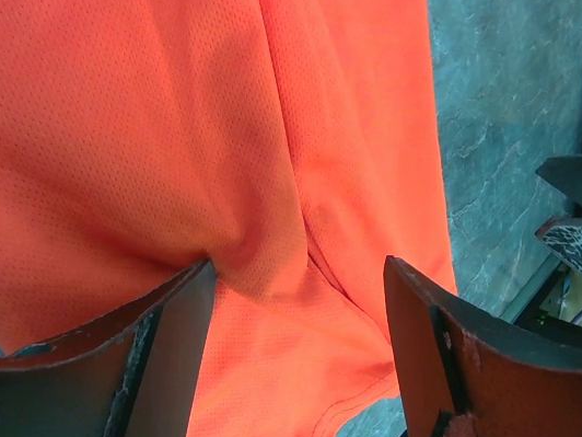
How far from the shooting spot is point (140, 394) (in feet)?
0.279

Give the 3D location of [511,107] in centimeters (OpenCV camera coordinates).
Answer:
(16.3, -8.2, 31.1)

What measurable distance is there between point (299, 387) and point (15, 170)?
14.6 cm

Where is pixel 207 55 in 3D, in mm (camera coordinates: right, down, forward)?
(-24, -48, 125)

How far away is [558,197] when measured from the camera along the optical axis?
0.442 metres

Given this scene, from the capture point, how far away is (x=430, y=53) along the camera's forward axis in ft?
0.683

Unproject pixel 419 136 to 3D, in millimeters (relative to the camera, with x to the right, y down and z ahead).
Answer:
(66, -42, 217)

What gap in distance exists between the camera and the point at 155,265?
0.451ft

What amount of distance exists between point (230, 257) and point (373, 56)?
10.7 cm

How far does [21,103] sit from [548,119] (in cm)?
40.3

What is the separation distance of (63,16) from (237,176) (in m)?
0.064

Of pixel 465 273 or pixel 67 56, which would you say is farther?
pixel 465 273

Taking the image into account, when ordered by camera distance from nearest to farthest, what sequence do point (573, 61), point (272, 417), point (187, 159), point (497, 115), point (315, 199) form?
point (187, 159) < point (315, 199) < point (272, 417) < point (497, 115) < point (573, 61)

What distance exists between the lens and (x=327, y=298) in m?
0.180

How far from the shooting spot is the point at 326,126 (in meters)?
0.154

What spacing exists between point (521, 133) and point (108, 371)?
13.85 inches

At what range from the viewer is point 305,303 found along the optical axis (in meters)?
0.174

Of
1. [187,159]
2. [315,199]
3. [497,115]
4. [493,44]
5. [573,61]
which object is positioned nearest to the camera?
[187,159]

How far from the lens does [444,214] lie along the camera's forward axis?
0.249 meters

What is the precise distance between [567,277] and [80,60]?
22.12 inches

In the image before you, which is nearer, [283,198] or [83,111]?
[83,111]

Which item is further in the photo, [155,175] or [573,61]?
[573,61]

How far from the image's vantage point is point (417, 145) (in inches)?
8.56
